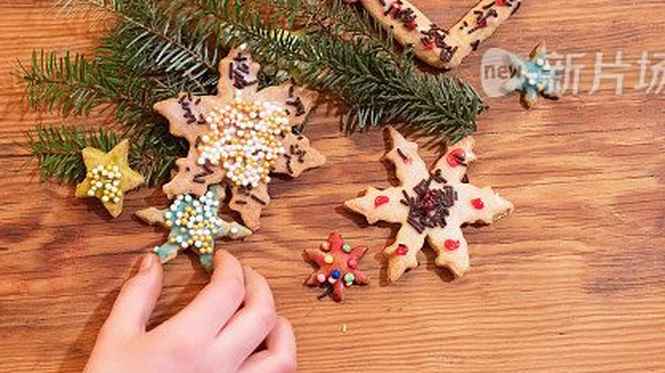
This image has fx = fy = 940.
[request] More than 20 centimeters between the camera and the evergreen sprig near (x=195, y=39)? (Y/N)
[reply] Y
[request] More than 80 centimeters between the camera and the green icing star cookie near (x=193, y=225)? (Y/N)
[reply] N
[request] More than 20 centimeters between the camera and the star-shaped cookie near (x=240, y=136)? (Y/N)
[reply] Y
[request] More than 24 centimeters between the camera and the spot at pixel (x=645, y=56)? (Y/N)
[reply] Y
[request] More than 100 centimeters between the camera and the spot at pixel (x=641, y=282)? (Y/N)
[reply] N
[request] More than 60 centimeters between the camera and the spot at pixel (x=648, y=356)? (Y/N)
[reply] N
